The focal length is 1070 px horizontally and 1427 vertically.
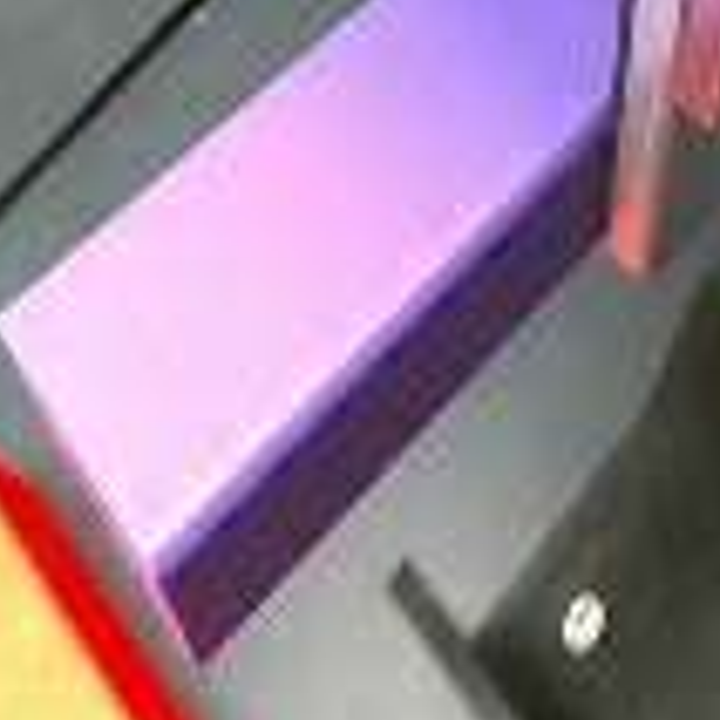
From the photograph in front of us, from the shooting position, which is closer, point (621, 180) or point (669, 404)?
point (621, 180)

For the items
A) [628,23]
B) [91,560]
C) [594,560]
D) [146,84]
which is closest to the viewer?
[628,23]

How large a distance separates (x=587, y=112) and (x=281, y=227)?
0.138 ft

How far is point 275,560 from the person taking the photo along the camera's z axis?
0.445ft

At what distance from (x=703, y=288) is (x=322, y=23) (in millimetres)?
169

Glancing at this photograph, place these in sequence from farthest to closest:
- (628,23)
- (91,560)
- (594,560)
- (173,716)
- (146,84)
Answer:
(146,84) > (91,560) > (173,716) > (594,560) > (628,23)

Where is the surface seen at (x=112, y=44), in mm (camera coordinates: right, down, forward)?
(-88, -86, 395)

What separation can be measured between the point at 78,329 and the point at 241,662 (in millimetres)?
206

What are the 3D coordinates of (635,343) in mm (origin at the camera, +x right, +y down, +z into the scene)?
(84, -4, 316)

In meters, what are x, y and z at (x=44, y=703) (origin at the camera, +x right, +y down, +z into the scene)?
(-0.080, 0.066, 0.285)

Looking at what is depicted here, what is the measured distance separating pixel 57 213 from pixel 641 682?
0.241 m

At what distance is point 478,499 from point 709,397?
73mm

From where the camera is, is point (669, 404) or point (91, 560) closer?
point (669, 404)

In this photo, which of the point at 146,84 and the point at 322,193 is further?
the point at 146,84

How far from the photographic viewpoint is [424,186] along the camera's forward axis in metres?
0.137

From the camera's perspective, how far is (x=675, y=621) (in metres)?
0.283

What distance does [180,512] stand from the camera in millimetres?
120

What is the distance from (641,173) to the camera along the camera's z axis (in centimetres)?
13.7

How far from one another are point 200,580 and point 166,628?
0.718 ft

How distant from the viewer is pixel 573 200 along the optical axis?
145mm

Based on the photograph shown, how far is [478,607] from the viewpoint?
1.011 feet

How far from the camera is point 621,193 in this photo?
0.145 metres

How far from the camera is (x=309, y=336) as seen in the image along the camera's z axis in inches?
5.05
